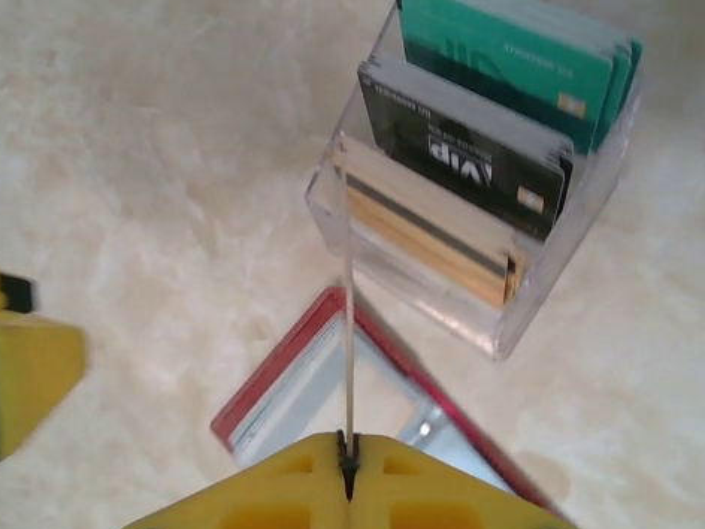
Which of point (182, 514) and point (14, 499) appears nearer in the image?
point (182, 514)

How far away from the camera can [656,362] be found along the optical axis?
0.784 ft

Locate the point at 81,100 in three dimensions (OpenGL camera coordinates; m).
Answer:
(-0.185, 0.112, -0.394)

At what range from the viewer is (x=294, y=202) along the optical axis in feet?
1.037

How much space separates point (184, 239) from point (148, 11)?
0.160 m

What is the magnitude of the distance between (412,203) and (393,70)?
5.2 cm

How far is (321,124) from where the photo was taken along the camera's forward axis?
315 millimetres

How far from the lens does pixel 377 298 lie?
0.291 metres

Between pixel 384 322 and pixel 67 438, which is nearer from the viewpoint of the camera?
pixel 384 322

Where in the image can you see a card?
(348,316)

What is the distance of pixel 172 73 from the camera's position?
363mm

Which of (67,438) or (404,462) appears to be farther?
(67,438)

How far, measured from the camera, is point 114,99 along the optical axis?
381mm

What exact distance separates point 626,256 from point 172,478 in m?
0.260

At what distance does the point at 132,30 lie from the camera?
0.383 m

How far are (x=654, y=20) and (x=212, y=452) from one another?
301 mm

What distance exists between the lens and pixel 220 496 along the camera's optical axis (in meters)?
0.072

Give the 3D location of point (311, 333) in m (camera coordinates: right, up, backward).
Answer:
(-0.021, -0.035, -0.302)
